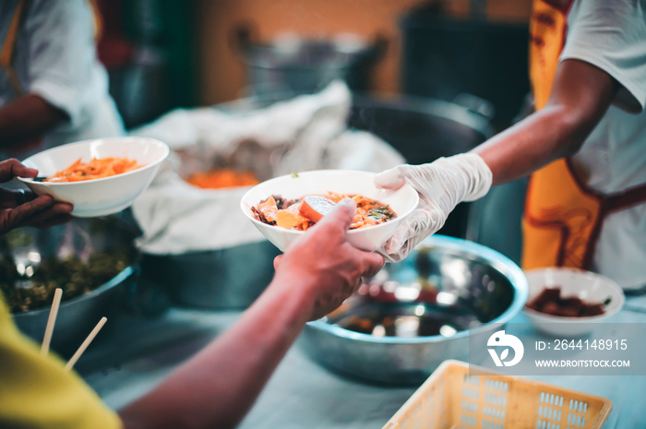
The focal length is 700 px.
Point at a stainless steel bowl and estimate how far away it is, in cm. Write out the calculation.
Position in the image: (419, 313)
Endpoints: (314, 359), (519, 268)
Apparent span = √((519 − 314)² + (359 − 268)²) = 224 px
Real span ≈ 28.4 cm
Distance = focal length × real span / apparent span = 700 × 28.4 / 224 = 88.8 cm
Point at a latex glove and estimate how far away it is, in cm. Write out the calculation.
Position in the image: (433, 196)
Endpoints: (379, 249), (478, 155)
Apparent span = √((478 − 379)² + (249 − 155)²) = 137 px
Real span ≈ 14.1 cm
Distance = focal length × real span / apparent span = 700 × 14.1 / 137 = 72.0 cm
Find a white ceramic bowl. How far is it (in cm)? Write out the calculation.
Position in the image: (332, 184)
Endpoints: (240, 201), (415, 205)
Apparent span = √((415 − 240)² + (205 − 201)²) = 175 px
Real span ≈ 17.8 cm
Distance = focal length × real span / apparent span = 700 × 17.8 / 175 = 71.2 cm
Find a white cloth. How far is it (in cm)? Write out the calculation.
Position in the image: (268, 156)
Endpoints: (133, 213), (345, 121)
Apparent span = √((345 − 133)² + (213 − 121)²) = 231 px
Real span ≈ 40.4 cm
Distance = focal length × real span / apparent span = 700 × 40.4 / 231 = 122.4 cm
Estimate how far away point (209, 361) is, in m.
0.553
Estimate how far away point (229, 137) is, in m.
1.253
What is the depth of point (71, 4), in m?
1.003
